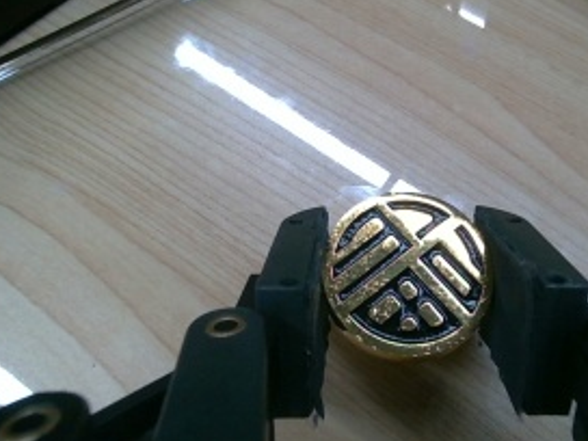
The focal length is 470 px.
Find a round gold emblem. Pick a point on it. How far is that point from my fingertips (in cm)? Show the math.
Where the fingertips would meet: pixel (397, 239), depth ~ 11.2 cm
Round gold emblem: pixel (403, 264), depth ~ 8.7 cm
Forward = object depth - fingertip depth = 8.7 - 11.2 = -2.5 cm
Right of the fingertips ~ -0.1 cm
Down from the fingertips ~ 0.3 cm
Straight-line distance = sqrt(forward**2 + right**2 + down**2) = sqrt((-2.5)**2 + (-0.1)**2 + 0.3**2) = 2.5 cm
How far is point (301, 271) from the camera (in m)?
0.075
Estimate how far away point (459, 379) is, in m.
0.108
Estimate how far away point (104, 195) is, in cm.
12.5
